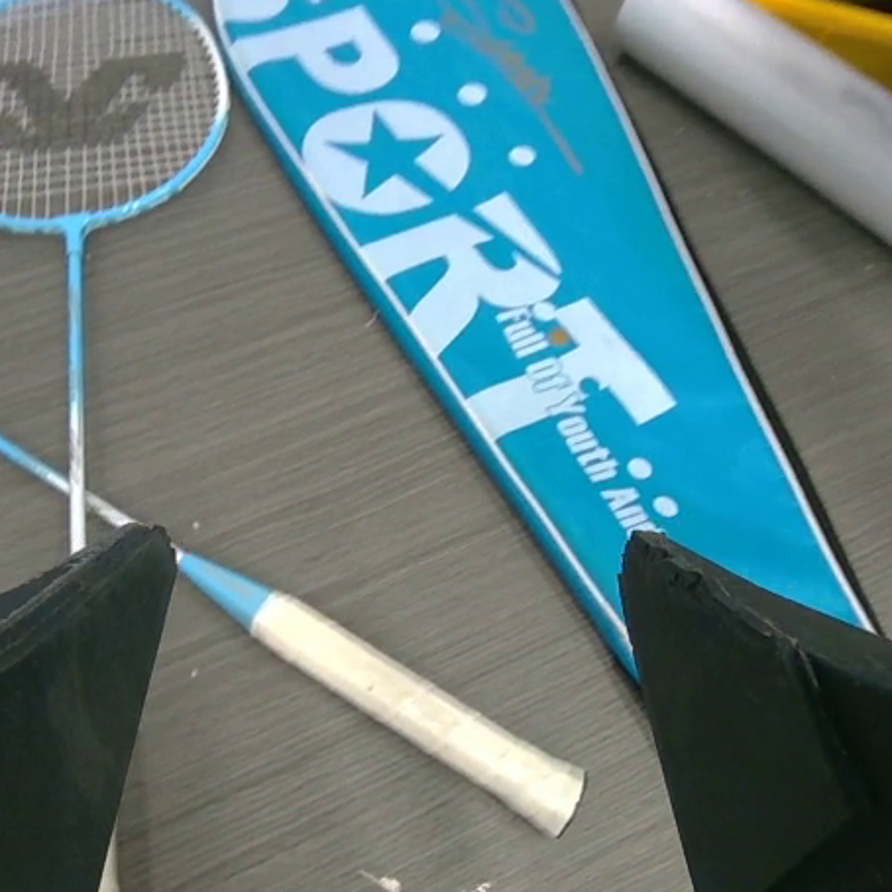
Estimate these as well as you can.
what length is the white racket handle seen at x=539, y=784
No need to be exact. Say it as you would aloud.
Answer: One hundred fifty-six millimetres.
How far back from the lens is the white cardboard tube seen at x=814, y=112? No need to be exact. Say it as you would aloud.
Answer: Four hundred fifty-four millimetres.
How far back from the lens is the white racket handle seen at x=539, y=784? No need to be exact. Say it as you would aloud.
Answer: Three hundred nineteen millimetres.
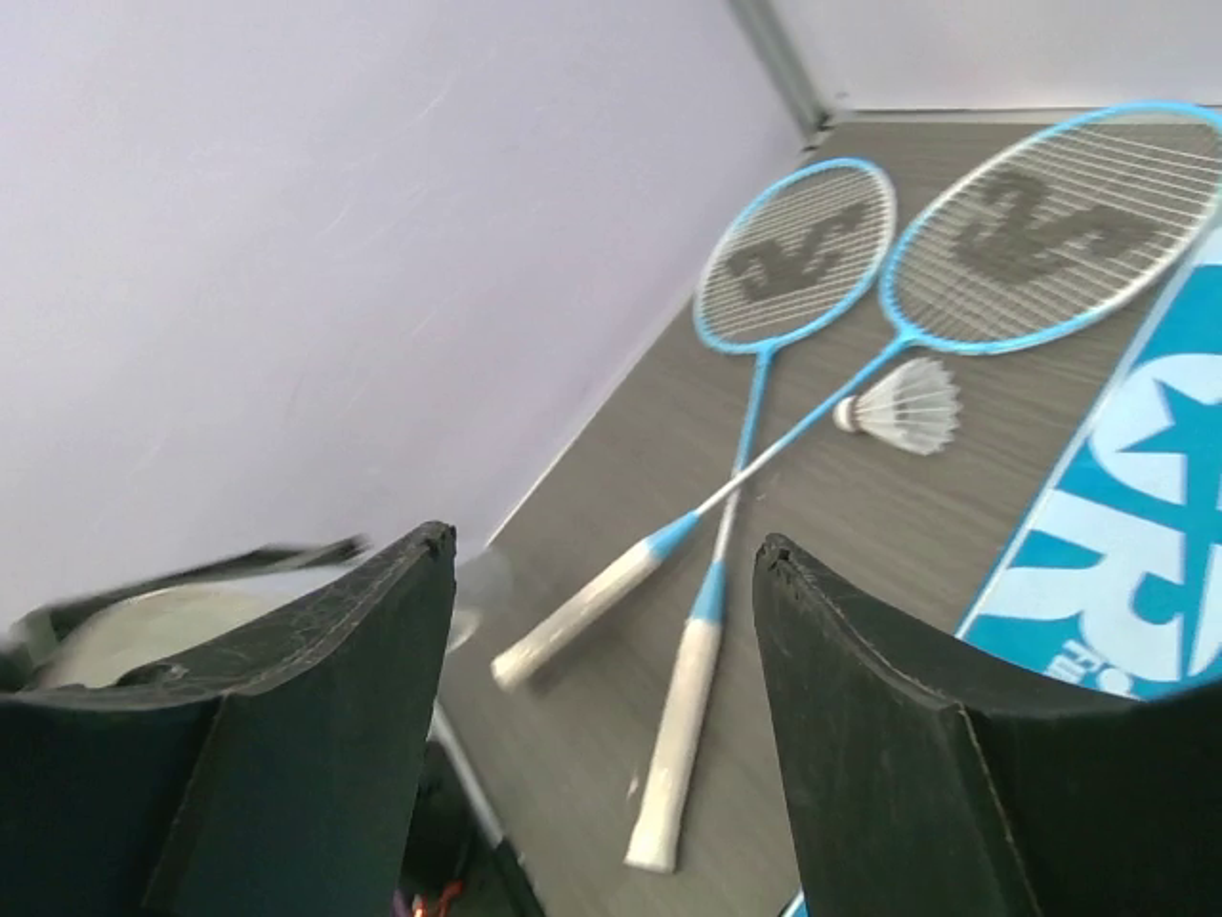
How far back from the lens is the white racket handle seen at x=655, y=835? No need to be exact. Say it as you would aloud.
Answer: Four hundred fifty-five millimetres.
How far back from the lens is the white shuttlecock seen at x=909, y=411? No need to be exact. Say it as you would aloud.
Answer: Five hundred six millimetres.
